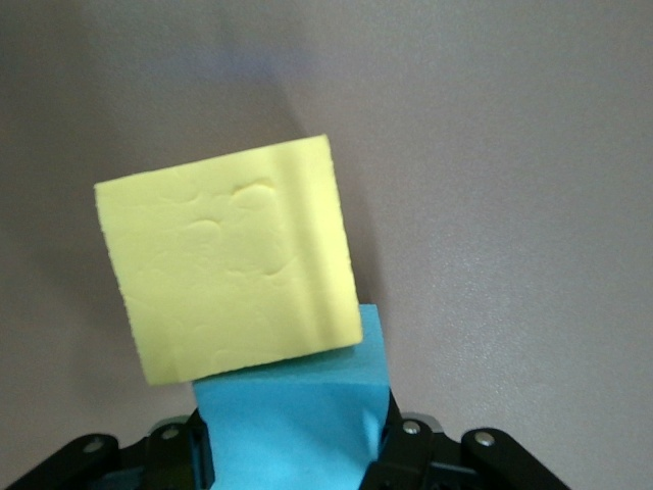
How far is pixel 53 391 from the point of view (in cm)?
18.0

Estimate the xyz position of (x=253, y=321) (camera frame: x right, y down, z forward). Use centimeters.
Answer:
(-2.0, 2.0, 10.5)

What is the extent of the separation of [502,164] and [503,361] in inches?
3.36

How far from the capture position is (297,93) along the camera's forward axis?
154 mm

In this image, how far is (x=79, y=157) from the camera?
161 mm

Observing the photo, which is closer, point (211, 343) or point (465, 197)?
point (211, 343)

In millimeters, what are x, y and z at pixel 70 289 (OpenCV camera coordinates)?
(-113, 19, 171)

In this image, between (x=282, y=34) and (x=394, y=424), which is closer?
(x=394, y=424)

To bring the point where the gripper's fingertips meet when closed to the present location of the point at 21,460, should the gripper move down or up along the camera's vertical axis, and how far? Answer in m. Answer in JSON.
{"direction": "down", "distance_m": 0.042}

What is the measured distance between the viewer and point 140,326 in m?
0.104

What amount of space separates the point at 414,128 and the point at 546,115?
0.052 m

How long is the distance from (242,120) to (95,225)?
0.077 m

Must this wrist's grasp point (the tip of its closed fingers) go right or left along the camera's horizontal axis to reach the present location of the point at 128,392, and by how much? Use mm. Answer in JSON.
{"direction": "left", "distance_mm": 81}

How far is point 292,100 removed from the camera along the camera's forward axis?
0.507ft

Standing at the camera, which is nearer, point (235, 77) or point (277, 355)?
point (277, 355)

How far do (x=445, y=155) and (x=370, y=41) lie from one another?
0.052m

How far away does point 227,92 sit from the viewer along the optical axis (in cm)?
15.4

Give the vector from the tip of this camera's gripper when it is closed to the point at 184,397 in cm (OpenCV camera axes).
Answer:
(-5.5, 0.9, 1.4)

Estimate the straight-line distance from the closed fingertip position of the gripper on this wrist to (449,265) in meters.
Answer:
0.080

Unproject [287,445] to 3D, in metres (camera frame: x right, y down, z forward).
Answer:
(-0.013, 0.062, 0.123)

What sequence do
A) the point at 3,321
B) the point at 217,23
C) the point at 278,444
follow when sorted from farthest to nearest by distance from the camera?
the point at 3,321
the point at 217,23
the point at 278,444

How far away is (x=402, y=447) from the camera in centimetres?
10.3

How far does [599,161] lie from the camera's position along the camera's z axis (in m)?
0.157

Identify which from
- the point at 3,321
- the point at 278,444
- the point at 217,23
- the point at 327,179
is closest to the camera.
the point at 327,179

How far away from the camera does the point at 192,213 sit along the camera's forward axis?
101 mm

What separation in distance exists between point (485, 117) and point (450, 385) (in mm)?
115
